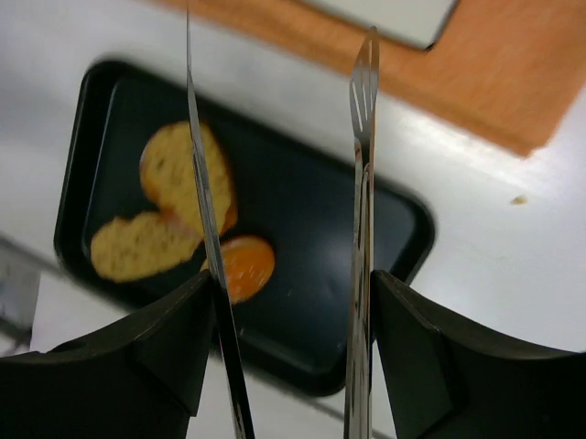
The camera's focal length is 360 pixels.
**Question:** The toasted slice at x=135, y=249 sideways from the fingers: how far? Use a full sentence.
**Answer:** To line the gripper up with the toasted slice at x=135, y=249, it needs to move 0.154 metres left.

**Question:** Camera distance of the toasted slice at x=135, y=249? Tell me briefly.
**Answer:** The depth of the toasted slice at x=135, y=249 is 0.343 metres.

